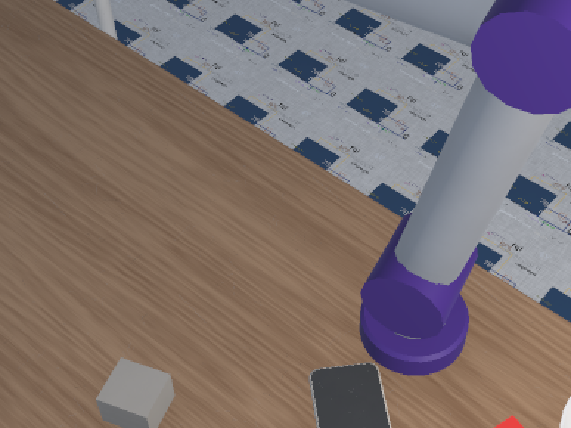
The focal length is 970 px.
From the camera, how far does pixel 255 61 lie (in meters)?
2.253

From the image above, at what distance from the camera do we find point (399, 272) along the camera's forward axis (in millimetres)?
906

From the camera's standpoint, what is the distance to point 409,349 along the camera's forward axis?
979mm

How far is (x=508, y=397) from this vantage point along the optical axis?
0.980 meters

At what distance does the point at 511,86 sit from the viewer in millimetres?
670

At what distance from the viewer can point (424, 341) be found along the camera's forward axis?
0.984m

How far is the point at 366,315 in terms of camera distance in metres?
1.007

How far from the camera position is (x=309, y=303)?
106.1cm
